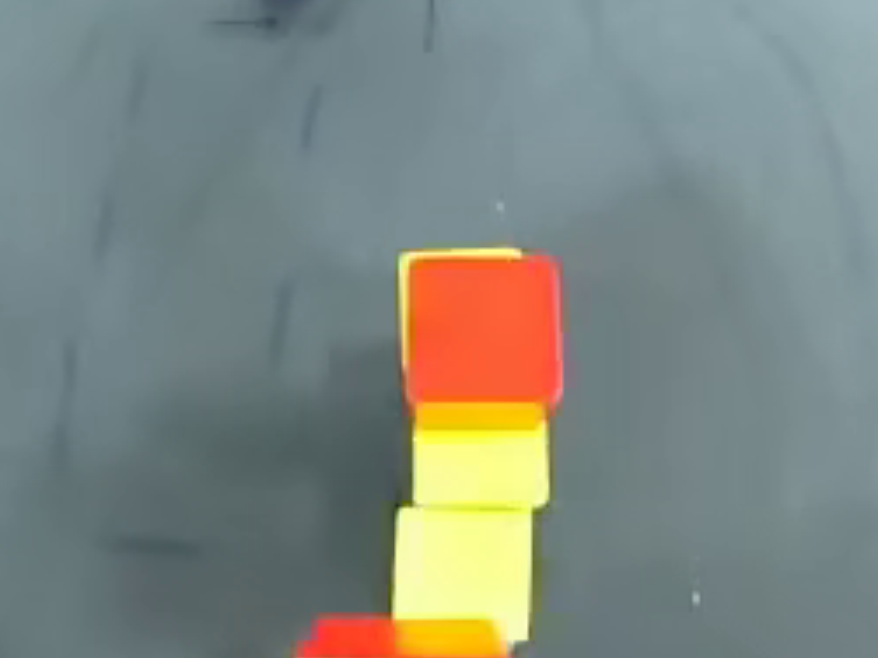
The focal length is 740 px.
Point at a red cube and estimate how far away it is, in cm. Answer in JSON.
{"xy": [480, 316], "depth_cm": 14.4}
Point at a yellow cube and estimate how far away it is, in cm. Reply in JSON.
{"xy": [463, 561], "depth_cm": 16.3}
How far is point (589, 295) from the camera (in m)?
0.268
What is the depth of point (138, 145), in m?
0.293
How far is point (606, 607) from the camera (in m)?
0.243
